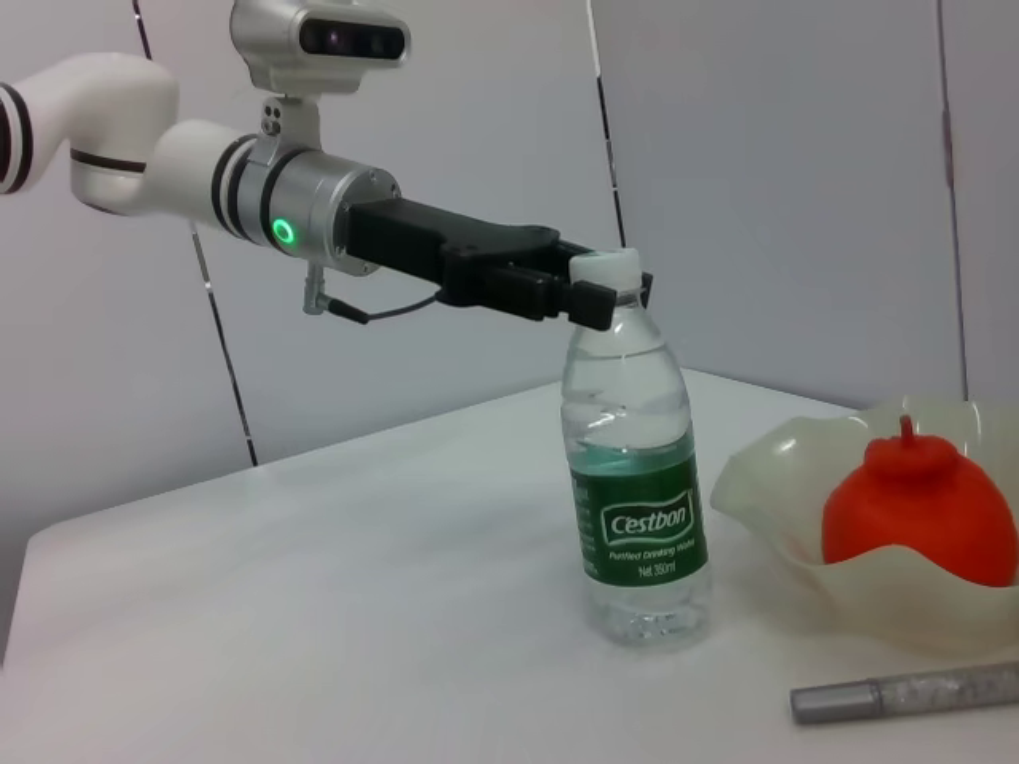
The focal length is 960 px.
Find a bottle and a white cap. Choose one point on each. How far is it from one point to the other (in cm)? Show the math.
Bottle: pixel (628, 422), depth ≈ 42.5 cm
White cap: pixel (616, 269), depth ≈ 41.4 cm
Difference in the image plane ≈ 6.7 cm
Depth difference = 42.5 - 41.4 = 1.1 cm
Distance = sqrt(difference in the image plane^2 + depth difference^2) = sqrt(6.7^2 + 1.1^2) = 6.8 cm
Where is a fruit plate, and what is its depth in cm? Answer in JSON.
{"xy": [889, 592], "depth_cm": 39.5}
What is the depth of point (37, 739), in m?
0.48
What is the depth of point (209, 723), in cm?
46.2
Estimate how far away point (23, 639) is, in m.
0.60
